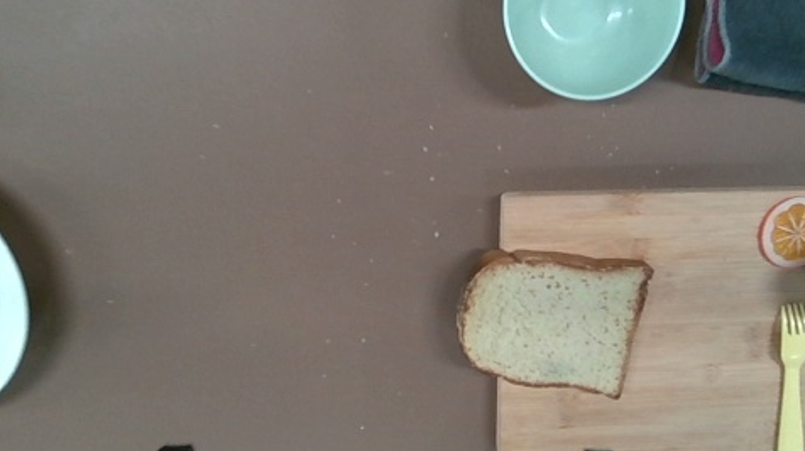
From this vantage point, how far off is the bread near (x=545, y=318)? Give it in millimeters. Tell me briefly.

From the lens, the bread near (x=545, y=318) is about 511 mm away.

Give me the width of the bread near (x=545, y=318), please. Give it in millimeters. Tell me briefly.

For the bread near (x=545, y=318), the width is 140 mm.

